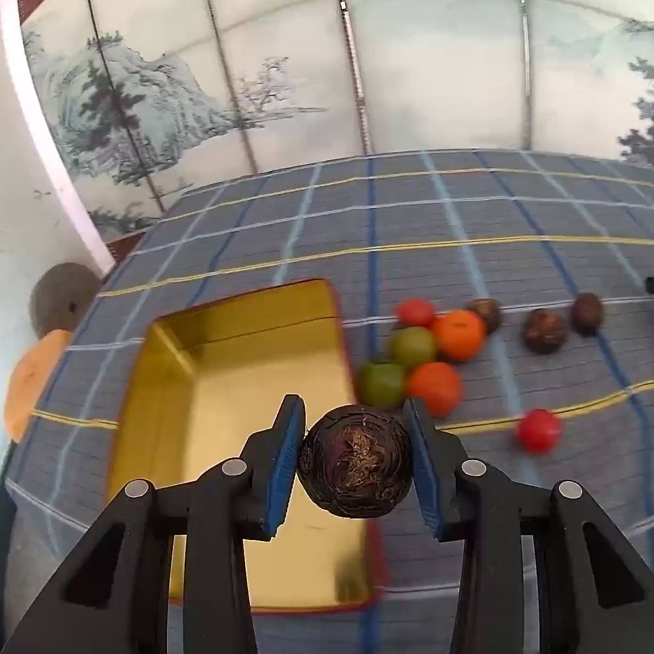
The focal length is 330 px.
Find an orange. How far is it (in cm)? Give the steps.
Pixel: (432, 382)
Endpoints: (414, 370), (458, 404)
Apparent size = sqrt((458 - 414)**2 + (404 - 370)**2) = 56 px
Physical size ~ 3.8 cm
Distance from the camera = focal length * physical size / apparent size = 330 * 3.8 / 56 = 22.4 cm
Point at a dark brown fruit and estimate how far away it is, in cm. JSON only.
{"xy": [544, 333], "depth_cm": 23.1}
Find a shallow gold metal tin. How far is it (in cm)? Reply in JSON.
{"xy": [216, 367], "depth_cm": 28.5}
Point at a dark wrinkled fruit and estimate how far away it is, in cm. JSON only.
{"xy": [355, 455], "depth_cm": 9.4}
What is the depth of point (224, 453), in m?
0.224
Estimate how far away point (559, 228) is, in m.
0.357
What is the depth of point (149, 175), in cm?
114.3
